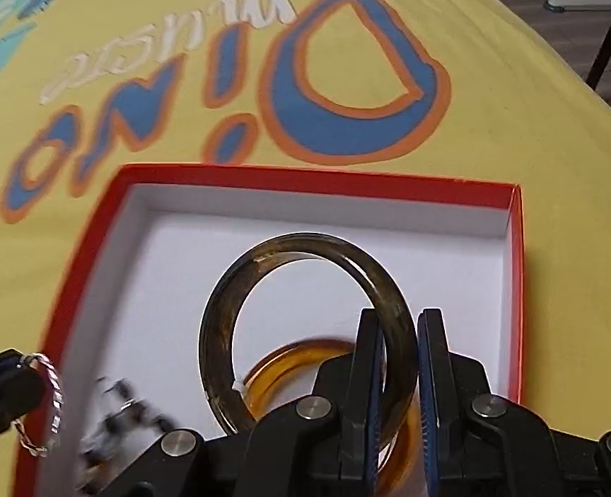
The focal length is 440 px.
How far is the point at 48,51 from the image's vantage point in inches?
18.42

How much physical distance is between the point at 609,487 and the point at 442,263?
14.4 cm

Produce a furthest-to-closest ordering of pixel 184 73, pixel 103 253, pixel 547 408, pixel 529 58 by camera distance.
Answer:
pixel 184 73
pixel 529 58
pixel 103 253
pixel 547 408

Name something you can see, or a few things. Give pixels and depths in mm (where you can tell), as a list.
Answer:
- dark brown bangle [305, 335]
- silver bangle [50, 402]
- box [513, 264]: 158 mm

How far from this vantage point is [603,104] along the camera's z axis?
24.9 cm

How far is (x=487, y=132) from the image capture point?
0.24 metres

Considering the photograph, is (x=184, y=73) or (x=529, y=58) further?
(x=184, y=73)

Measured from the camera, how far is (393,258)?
0.648 feet

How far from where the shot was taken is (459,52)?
0.29 metres

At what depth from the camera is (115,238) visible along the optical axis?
225 millimetres

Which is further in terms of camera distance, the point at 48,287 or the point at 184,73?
the point at 184,73

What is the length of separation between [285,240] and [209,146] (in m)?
0.16

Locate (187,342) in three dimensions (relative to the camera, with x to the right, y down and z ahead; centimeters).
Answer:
(-5.9, 4.5, 20.5)

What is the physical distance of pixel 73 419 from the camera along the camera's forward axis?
19.0cm

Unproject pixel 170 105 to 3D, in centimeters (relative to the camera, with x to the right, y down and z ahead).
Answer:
(-10.3, -10.1, 29.9)

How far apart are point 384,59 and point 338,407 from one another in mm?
269

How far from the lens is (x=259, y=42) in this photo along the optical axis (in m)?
0.33

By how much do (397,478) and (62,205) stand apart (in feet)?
0.89
